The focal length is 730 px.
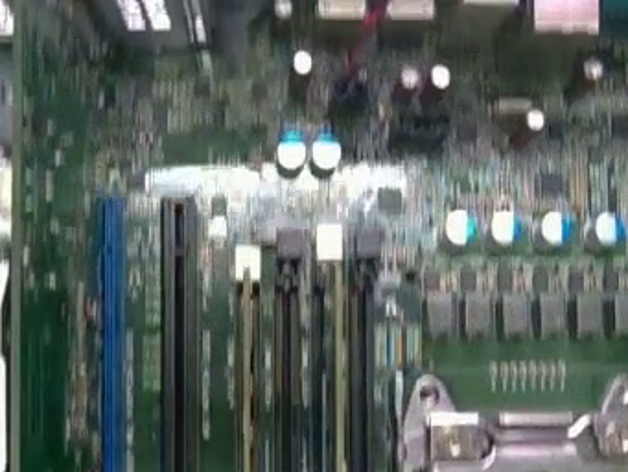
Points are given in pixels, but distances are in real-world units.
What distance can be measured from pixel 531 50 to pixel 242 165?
8.3 centimetres

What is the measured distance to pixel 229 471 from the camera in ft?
0.63

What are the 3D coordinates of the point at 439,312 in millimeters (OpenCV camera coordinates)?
(34, 21, 198)

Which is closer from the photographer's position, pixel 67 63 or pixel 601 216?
pixel 67 63

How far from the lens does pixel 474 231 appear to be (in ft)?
0.68

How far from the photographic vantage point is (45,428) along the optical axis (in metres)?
0.14

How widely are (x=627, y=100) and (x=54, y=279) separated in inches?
6.50

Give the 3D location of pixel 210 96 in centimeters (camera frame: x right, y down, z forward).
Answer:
(-2.9, -3.8, 20.8)

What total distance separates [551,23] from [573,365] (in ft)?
0.30

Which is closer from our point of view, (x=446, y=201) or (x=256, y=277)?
(x=256, y=277)

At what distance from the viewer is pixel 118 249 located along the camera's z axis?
0.639ft

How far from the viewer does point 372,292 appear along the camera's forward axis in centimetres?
19.6

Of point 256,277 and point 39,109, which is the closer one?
point 39,109

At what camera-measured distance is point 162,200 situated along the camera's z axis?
19.6cm

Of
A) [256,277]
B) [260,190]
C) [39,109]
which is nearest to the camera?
[39,109]

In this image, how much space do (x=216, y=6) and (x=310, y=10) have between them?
26 mm

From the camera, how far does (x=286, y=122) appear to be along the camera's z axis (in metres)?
0.21

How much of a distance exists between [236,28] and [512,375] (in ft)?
0.40

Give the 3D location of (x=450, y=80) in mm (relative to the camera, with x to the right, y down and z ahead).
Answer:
(38, -43, 213)

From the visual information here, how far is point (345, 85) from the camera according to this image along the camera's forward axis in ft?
0.65

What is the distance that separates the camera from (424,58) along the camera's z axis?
0.21 m

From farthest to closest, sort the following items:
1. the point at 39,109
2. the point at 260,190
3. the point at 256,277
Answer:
the point at 260,190
the point at 256,277
the point at 39,109
